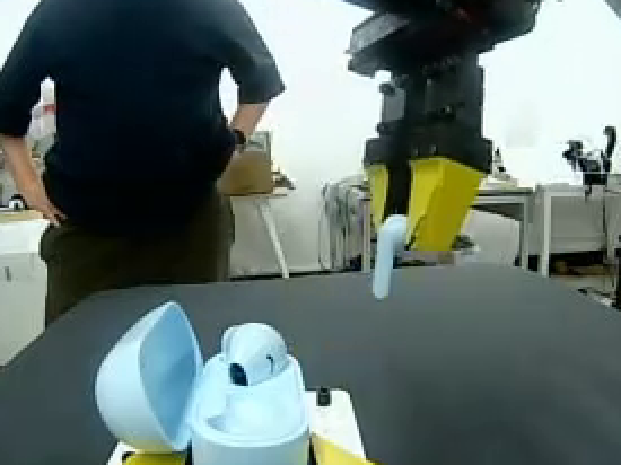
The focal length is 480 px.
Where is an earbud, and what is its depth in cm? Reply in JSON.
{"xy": [254, 346], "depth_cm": 10.9}
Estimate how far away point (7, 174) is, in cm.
309.4
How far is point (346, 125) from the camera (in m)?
2.978
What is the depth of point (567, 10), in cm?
271.3
